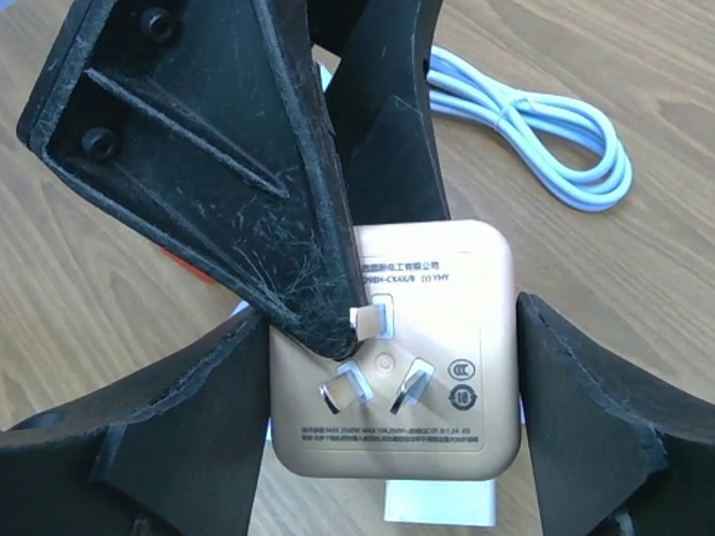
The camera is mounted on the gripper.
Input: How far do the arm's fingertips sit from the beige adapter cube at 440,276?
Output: about 2.6 centimetres
